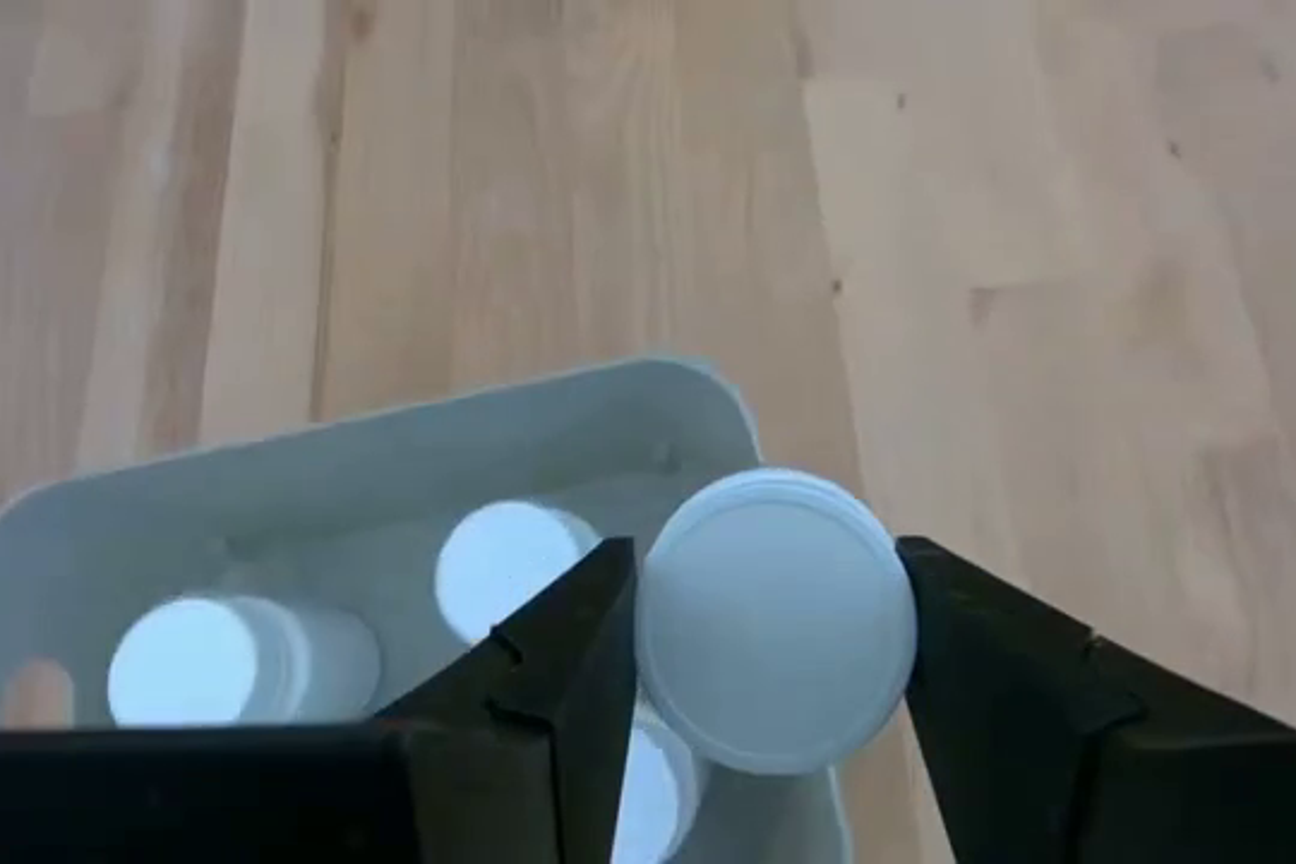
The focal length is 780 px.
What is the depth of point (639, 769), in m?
0.167
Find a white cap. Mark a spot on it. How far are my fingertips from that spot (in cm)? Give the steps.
Where the fingertips would meet: pixel (759, 569), depth ≈ 10.9 cm
White cap: pixel (774, 637), depth ≈ 9.3 cm
Ahead = object depth - fingertip depth = 9.3 - 10.9 = -1.6 cm
Right of the fingertips ≈ 0.0 cm
Down from the fingertips ≈ 0.5 cm
Total distance = √(ahead² + right² + down²) = √((-1.6)² + 0.0² + 0.5²) = 1.7 cm
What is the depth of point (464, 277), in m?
0.292
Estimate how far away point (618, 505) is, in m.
0.258
